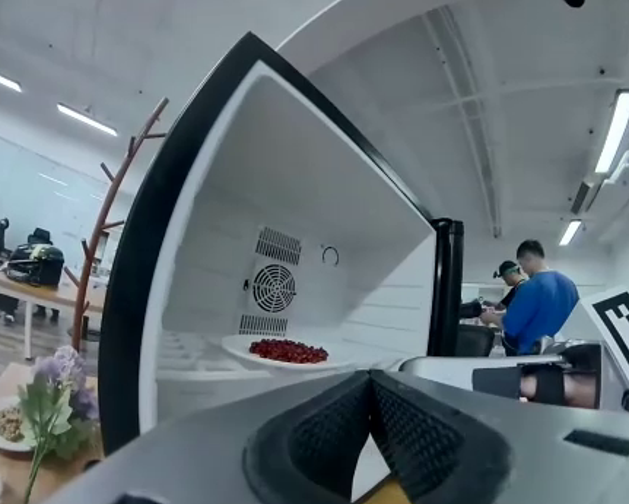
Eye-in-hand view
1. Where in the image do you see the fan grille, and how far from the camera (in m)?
275,285, 0.369 metres
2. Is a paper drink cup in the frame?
no
